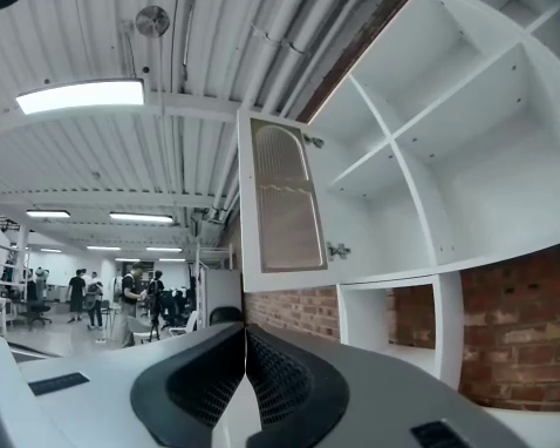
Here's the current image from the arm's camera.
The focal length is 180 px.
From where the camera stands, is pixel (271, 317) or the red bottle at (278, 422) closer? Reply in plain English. This photo doesn't show any red bottle.
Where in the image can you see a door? (287, 198)
